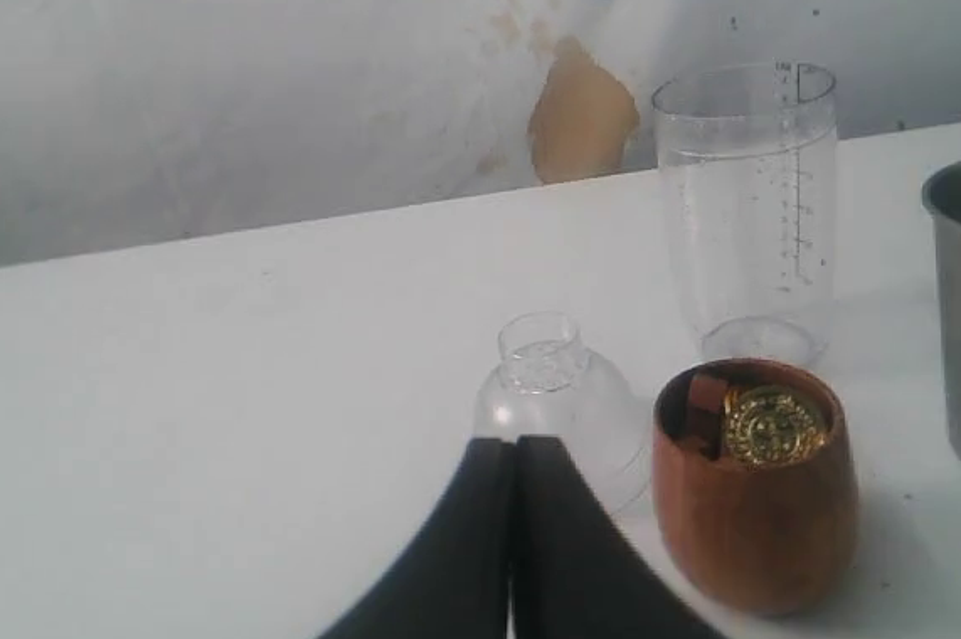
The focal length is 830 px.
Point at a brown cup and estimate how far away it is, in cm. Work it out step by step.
Location: (763, 538)
Opposite edges: (755, 360), (755, 612)
Size in pixels = 612 - 360 = 252 px
Real size ~ 9.2 cm
Distance = focal length * real size / size in pixels = 830 * 9.2 / 252 = 30.3 cm
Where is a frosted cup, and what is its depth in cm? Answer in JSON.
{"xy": [744, 132], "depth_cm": 38.9}
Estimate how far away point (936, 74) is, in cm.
80.9
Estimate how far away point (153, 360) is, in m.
0.600
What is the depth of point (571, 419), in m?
0.380
